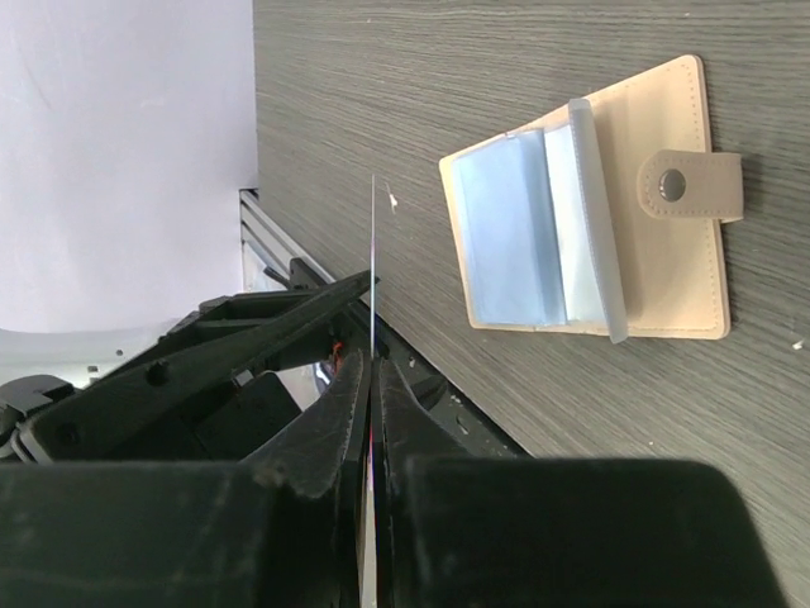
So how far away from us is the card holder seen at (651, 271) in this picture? About 22.2 cm
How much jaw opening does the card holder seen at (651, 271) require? About 9.5 cm
